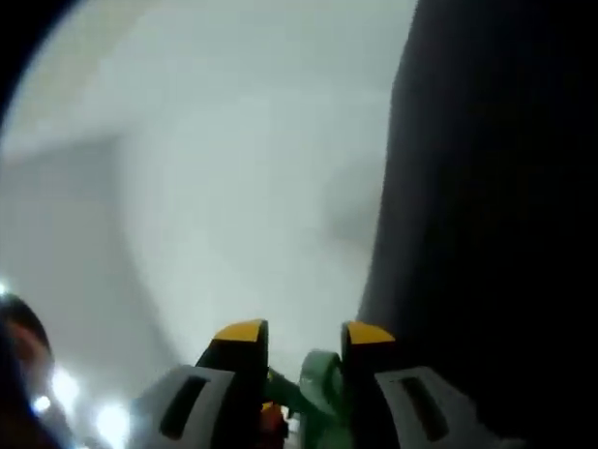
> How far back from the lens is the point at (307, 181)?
approx. 57.3cm
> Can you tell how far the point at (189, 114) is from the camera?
approx. 53.5cm
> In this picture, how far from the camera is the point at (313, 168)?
approx. 55.8cm
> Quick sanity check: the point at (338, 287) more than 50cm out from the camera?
yes
